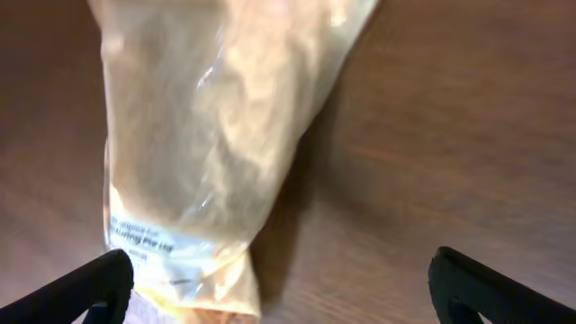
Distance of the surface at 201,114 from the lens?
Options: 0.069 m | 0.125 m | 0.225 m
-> 0.125 m
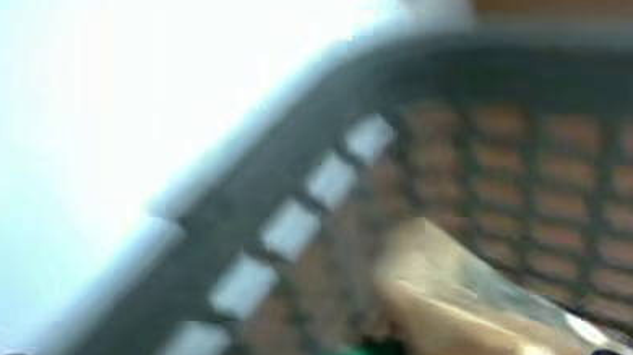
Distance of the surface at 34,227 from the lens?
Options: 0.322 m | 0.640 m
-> 0.322 m
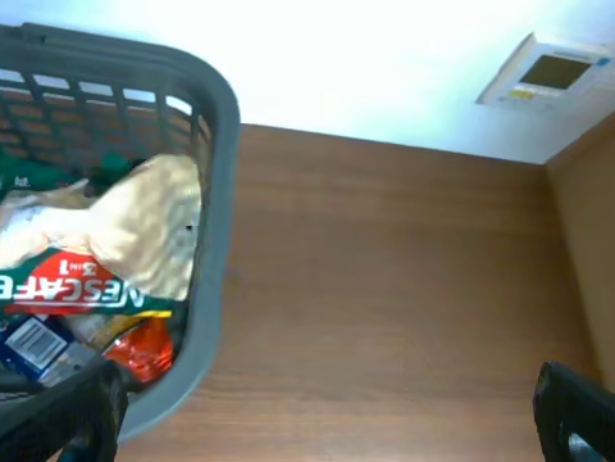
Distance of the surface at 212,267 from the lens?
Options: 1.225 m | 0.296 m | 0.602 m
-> 0.296 m
